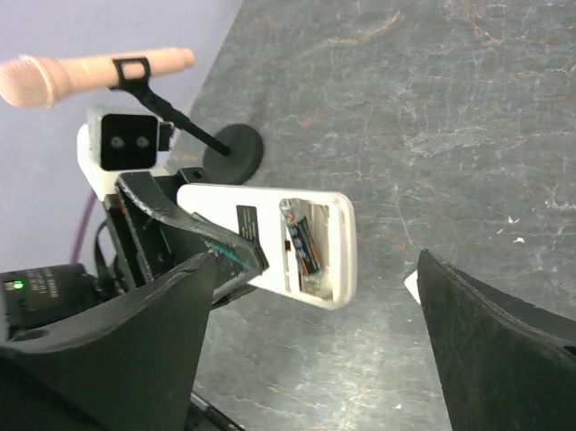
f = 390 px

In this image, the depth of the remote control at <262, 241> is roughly 201mm.
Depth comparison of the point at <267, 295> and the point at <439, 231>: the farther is the point at <267, 295>.
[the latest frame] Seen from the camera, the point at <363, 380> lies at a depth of 458mm.
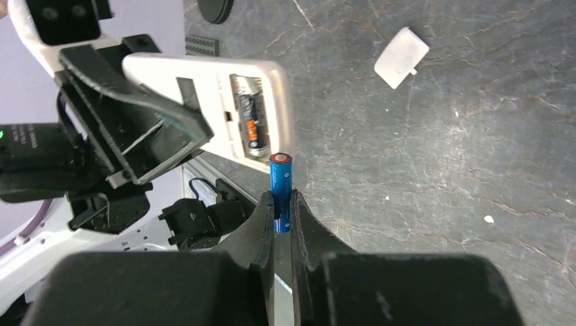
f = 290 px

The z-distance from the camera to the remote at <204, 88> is 149mm.
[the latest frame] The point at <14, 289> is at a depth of 332mm.
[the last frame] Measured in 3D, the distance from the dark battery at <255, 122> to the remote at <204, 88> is 32mm.
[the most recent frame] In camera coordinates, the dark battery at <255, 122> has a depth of 145mm.
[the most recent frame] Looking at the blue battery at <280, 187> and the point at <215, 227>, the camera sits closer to the blue battery at <280, 187>.
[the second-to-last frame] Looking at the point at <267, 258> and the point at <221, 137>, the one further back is the point at <221, 137>.
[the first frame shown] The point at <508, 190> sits 437mm from the camera.
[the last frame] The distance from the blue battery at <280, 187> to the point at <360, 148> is 227mm.
